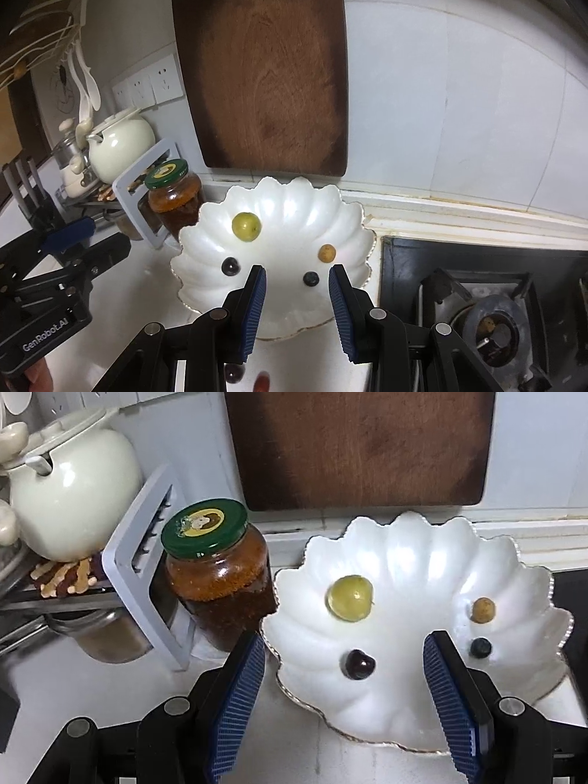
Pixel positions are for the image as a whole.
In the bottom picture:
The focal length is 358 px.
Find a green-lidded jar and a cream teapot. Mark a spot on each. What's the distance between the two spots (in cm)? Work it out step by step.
Green-lidded jar: at (218, 571), depth ~ 29.0 cm
Cream teapot: at (69, 490), depth ~ 24.7 cm
Difference across the image ~ 15.5 cm
Depth difference = 29.0 - 24.7 = 4.3 cm
Total distance = sqrt(difference across the image**2 + depth difference**2) = sqrt(15.5**2 + 4.3**2) = 16.1 cm
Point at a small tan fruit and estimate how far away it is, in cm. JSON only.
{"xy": [482, 610], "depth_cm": 34.6}
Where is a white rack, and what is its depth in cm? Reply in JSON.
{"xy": [139, 559], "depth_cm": 29.1}
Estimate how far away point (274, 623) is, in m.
0.311
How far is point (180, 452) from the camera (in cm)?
37.9
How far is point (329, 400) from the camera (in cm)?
31.8
